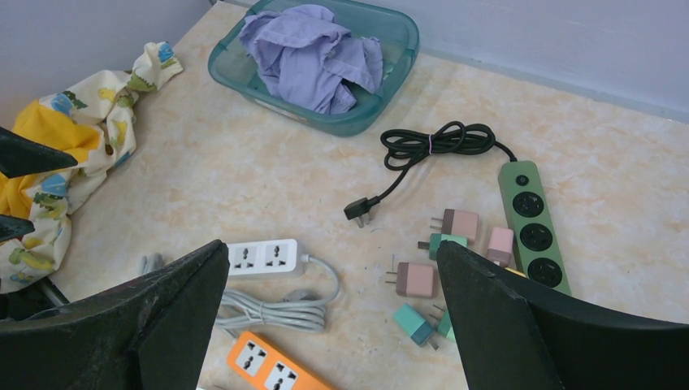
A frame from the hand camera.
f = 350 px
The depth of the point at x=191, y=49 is 82.4 cm.
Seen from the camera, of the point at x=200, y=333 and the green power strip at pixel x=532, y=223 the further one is the green power strip at pixel x=532, y=223.
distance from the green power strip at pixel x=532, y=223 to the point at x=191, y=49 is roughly 80.8 cm
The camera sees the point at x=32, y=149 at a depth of 35.2 cm.
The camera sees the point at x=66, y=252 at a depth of 63.5 cm.
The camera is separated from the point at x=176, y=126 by 71.7 cm.
